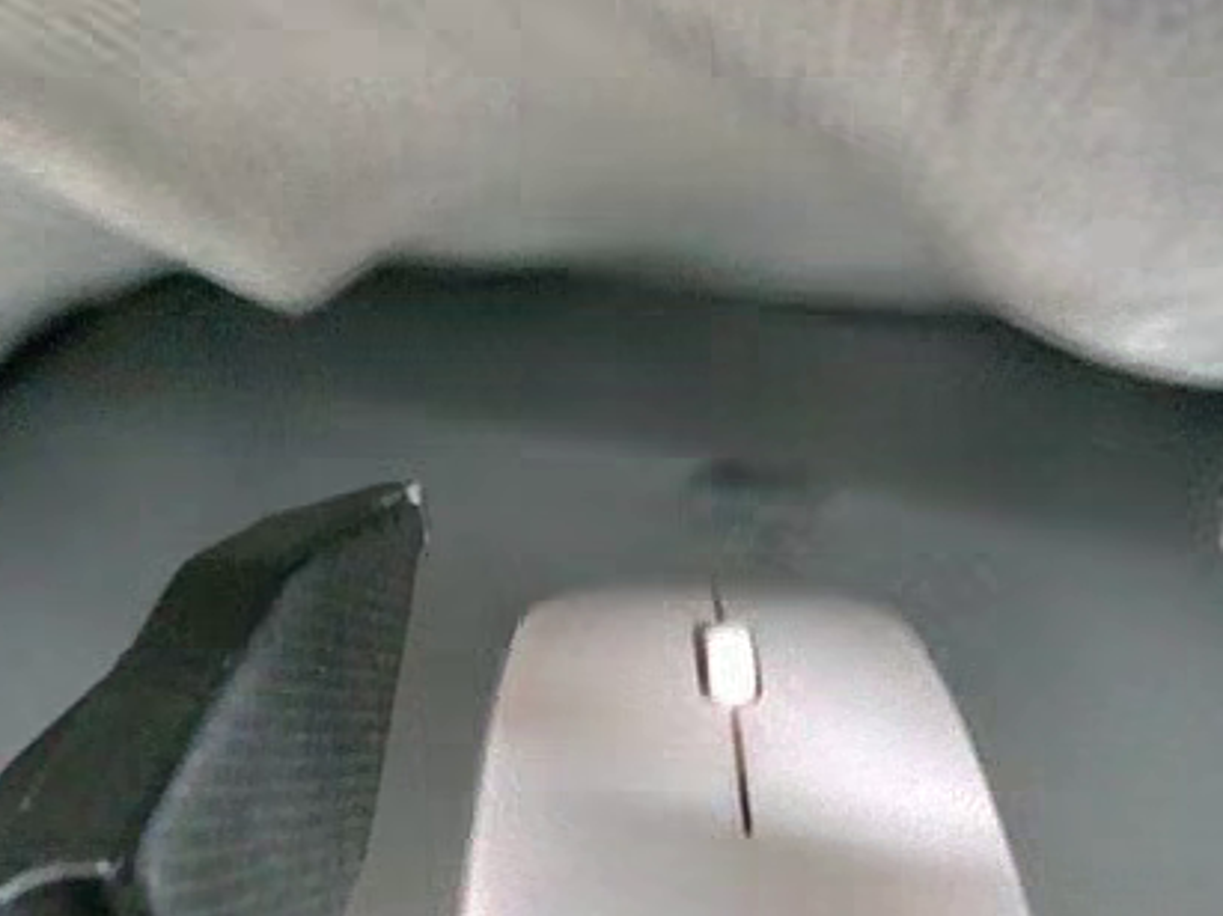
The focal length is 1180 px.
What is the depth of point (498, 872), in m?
0.107
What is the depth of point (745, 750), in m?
0.122
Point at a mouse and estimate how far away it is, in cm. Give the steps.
Location: (748, 908)
Edges: (468, 853), (1010, 853)
Size in pixels = 1010 − 468 = 542 px
Physical size ≈ 5.2 cm
Depth = focal length × physical size / size in pixels = 1180 × 5.2 / 542 = 11.3 cm
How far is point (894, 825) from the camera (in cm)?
11.5
